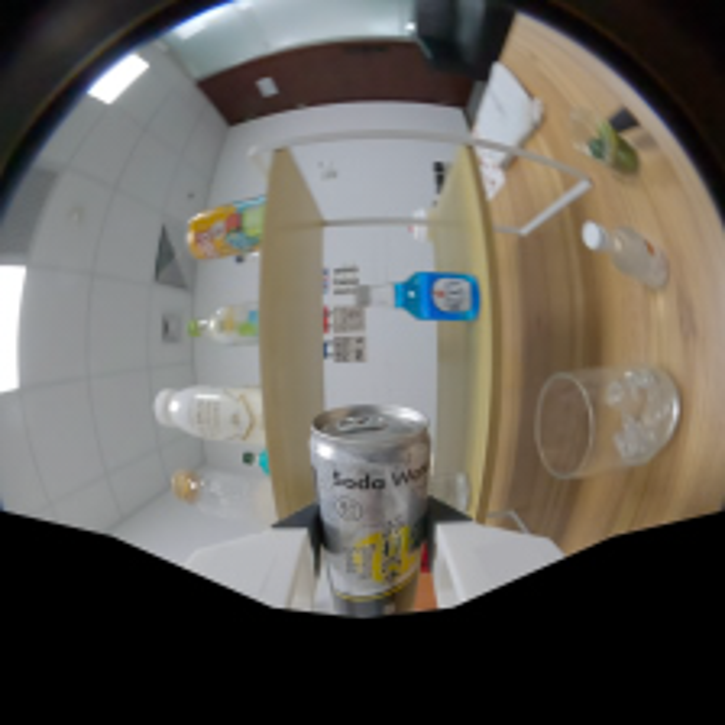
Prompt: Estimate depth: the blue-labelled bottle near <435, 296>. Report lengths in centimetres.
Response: Close to 20.5 centimetres.

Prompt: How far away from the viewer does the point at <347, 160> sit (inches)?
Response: I'd say 77.0 inches.

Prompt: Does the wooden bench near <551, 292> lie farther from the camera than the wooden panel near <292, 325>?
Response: yes

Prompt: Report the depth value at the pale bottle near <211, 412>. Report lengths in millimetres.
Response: 225 millimetres.

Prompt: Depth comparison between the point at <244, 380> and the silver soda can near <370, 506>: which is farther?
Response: That's the point at <244, 380>.

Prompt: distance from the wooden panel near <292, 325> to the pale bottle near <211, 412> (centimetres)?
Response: They're about 10.9 centimetres apart.

